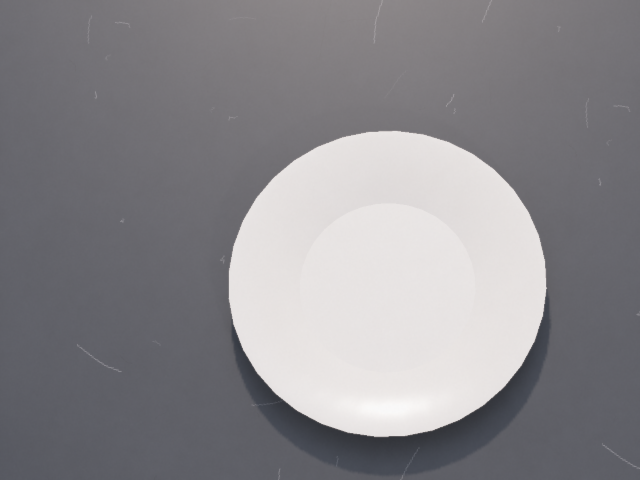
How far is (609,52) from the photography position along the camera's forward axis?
3.051 feet

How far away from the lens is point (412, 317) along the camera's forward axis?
2.929ft

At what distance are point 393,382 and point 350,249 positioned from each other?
69 millimetres

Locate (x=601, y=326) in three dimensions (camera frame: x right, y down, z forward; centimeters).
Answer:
(13.3, 4.1, 88.9)

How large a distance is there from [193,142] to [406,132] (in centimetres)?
10.7

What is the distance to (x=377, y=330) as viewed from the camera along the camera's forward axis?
2.926ft

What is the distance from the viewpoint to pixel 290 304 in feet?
2.938

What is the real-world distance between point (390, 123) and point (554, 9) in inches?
3.99

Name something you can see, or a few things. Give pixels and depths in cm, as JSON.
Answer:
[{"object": "plate", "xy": [387, 283], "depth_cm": 89.8}]

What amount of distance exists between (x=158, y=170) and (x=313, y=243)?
8.7cm

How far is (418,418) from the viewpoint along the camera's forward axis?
868mm

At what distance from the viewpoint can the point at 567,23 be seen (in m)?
0.936

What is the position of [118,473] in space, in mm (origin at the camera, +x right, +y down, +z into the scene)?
(-95, 110, 884)

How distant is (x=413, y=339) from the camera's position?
889 millimetres

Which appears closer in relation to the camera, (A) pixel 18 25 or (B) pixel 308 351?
(B) pixel 308 351

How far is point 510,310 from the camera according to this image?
2.895ft
